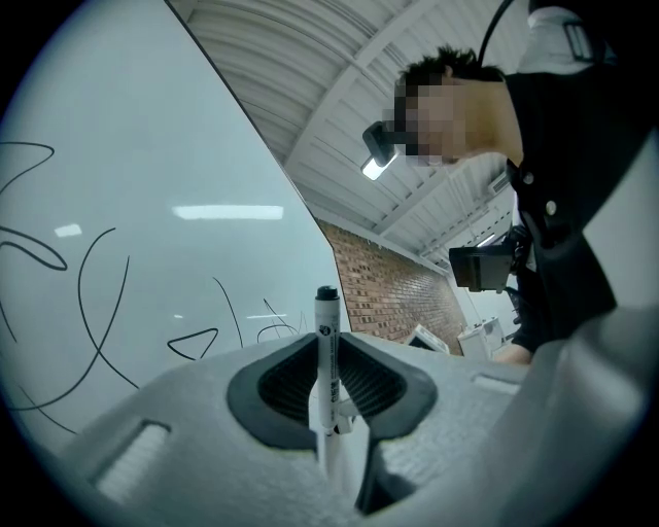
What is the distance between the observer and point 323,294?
0.317 ft

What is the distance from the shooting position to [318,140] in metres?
1.414

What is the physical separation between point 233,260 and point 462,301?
5335mm

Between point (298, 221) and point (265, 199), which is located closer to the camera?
point (265, 199)

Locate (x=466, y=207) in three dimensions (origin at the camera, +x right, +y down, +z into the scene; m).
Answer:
(2.837, -1.146, 2.513)

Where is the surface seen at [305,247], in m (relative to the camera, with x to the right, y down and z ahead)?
(-0.069, -0.041, 0.425)

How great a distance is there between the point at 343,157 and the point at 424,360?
2.042 meters

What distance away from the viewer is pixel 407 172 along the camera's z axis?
1.904m

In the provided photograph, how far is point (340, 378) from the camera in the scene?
97 mm

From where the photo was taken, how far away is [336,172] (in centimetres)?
181.2

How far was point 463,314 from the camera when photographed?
138.91 inches

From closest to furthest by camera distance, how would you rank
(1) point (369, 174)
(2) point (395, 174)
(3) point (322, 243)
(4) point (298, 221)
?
(4) point (298, 221) < (3) point (322, 243) < (1) point (369, 174) < (2) point (395, 174)

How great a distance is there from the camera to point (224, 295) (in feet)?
0.436

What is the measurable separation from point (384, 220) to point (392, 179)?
830 millimetres

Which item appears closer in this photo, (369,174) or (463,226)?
(369,174)

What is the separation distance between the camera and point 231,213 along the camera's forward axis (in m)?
0.177

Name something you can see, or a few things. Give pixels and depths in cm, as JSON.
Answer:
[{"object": "white marker", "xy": [326, 366], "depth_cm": 9.6}]

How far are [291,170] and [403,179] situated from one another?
156.6 cm
